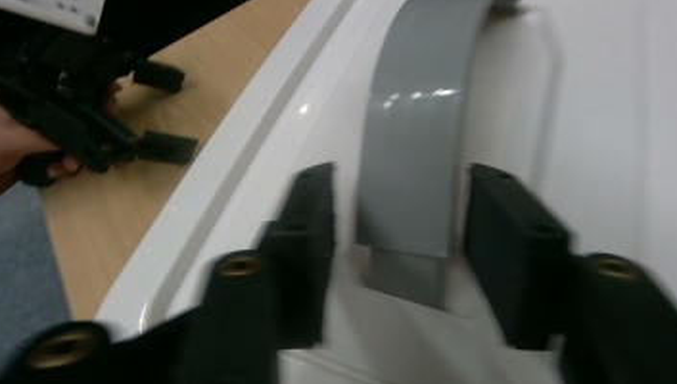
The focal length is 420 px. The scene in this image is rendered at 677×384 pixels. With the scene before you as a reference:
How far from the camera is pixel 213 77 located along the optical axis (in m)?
0.399

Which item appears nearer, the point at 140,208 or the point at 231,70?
the point at 140,208

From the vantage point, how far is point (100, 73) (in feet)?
1.045

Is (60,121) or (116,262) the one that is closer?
(60,121)

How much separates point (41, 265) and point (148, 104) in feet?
3.565

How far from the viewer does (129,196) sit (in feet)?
1.079

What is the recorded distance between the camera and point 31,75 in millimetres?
269

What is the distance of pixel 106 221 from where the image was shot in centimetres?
32.0

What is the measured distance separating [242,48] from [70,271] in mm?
246

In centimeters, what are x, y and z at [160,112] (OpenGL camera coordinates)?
(-16.2, 7.3, -38.6)

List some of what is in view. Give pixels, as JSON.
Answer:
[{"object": "lid", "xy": [626, 143]}]

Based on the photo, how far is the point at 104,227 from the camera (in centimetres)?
31.7

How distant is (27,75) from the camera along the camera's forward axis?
0.267 metres

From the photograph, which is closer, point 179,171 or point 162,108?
point 179,171

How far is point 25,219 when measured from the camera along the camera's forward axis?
133.6 centimetres

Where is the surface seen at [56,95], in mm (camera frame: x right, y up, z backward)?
(-184, 63, -278)

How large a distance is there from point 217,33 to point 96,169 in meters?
0.219

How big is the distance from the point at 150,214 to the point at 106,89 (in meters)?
0.112
